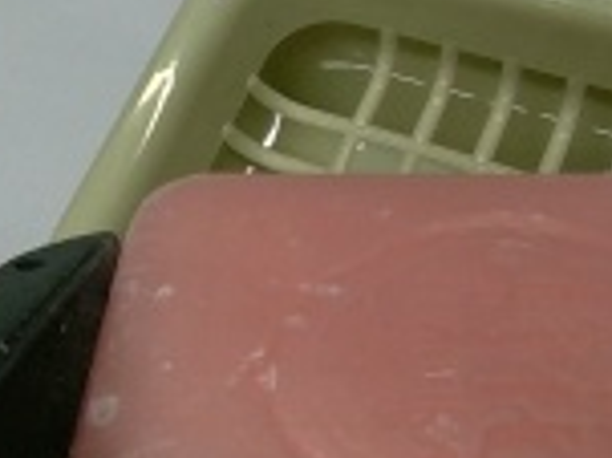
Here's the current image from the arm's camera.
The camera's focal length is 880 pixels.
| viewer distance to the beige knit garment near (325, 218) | not in view |
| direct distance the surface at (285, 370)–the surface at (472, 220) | 0.9 inches |
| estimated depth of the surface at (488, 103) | 5.2 inches |
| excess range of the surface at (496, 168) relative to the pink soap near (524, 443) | 2.5 inches |
